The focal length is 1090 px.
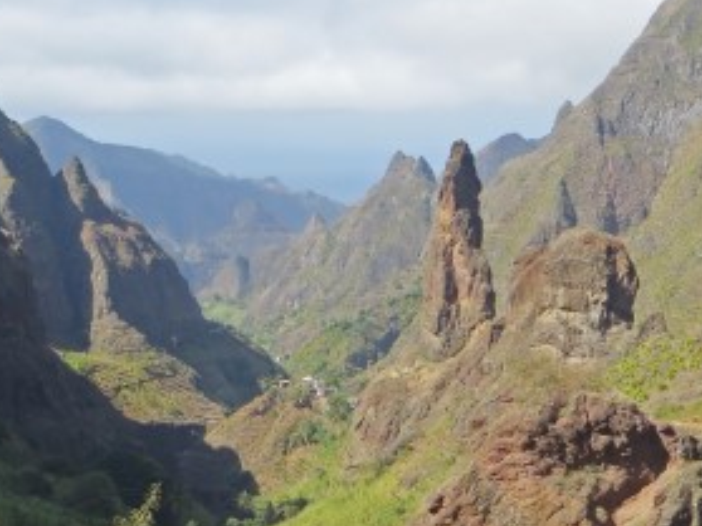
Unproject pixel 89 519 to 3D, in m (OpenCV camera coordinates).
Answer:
(-17.33, 16.97, 69.74)

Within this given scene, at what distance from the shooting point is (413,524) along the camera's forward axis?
43.5 meters

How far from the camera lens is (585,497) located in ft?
132

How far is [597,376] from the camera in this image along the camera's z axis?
79.6 m

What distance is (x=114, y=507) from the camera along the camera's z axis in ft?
244

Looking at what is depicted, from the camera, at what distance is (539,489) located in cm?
4116

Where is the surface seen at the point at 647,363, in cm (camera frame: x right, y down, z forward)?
(2048, 714, 7776)

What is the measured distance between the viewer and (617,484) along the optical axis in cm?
4052

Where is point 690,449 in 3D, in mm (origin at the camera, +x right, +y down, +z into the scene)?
(12044, 6707, 39737)

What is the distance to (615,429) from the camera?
136ft

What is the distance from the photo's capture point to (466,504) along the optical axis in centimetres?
4252
